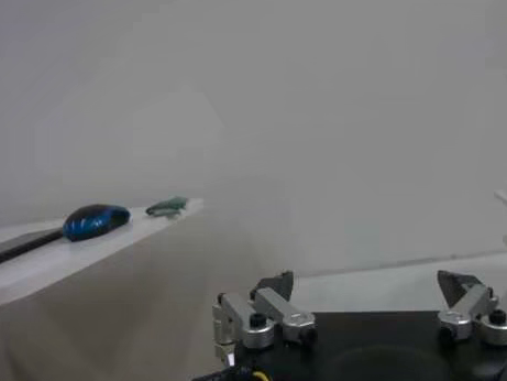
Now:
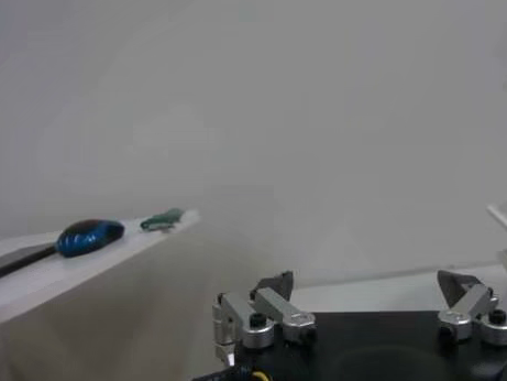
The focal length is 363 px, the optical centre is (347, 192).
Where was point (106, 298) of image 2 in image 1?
[108, 288]
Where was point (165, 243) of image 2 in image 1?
[170, 230]
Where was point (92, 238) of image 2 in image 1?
[99, 222]
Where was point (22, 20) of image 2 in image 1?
[25, 6]
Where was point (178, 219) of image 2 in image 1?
[183, 206]
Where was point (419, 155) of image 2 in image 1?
[423, 145]
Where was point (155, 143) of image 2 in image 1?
[159, 132]
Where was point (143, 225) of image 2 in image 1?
[148, 211]
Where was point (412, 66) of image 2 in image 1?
[417, 55]
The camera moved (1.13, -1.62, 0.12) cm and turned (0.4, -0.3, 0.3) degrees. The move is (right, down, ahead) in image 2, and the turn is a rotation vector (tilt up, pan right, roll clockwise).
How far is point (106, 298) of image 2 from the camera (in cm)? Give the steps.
Same point in image 1: (108, 288)
Lens distortion: small
Without the rotation = (108, 288) rotated by (-0.4, 0.3, -0.3) degrees = (111, 292)
Shift in y = 292 − 298 = -6 px, too small to triangulate
Estimated depth ≈ 81.7 cm
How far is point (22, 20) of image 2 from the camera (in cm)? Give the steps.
Same point in image 1: (25, 6)
Lens distortion: small
Without the rotation = (25, 6) rotated by (-0.4, 0.3, -0.3) degrees = (29, 12)
Shift in y = 12 − 20 = -8 px, too small to triangulate
Estimated depth ≈ 65.9 cm
